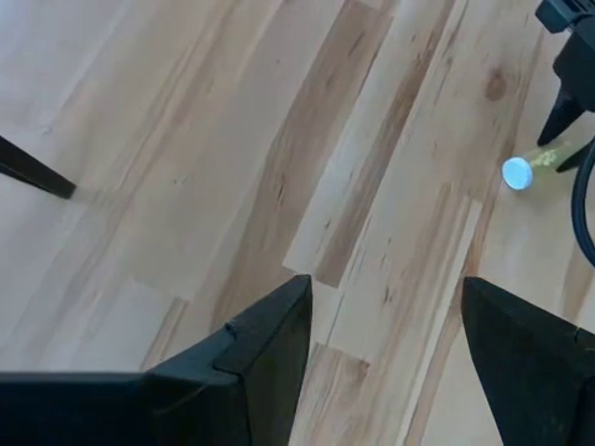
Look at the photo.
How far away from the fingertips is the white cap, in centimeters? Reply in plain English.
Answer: The white cap sits 26.3 centimeters from the gripper's fingertips.
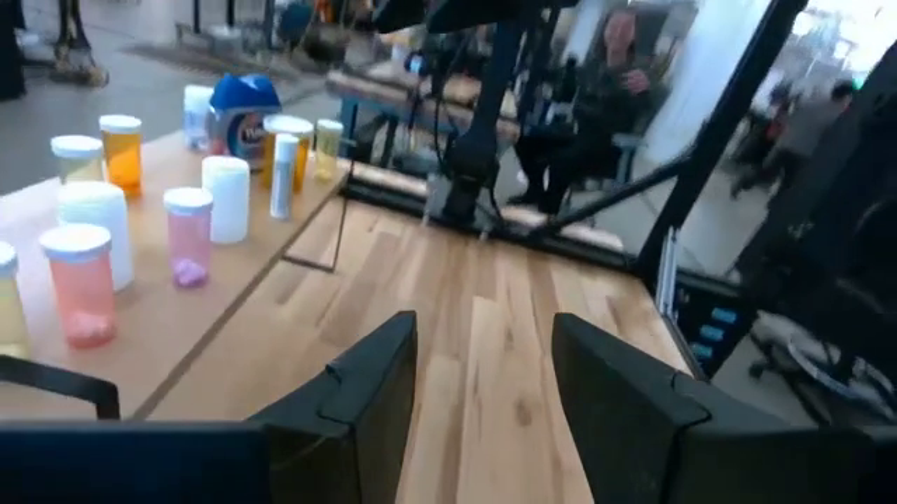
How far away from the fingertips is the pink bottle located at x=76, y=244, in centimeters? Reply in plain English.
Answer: The pink bottle located at x=76, y=244 sits 21.1 centimeters from the gripper's fingertips.
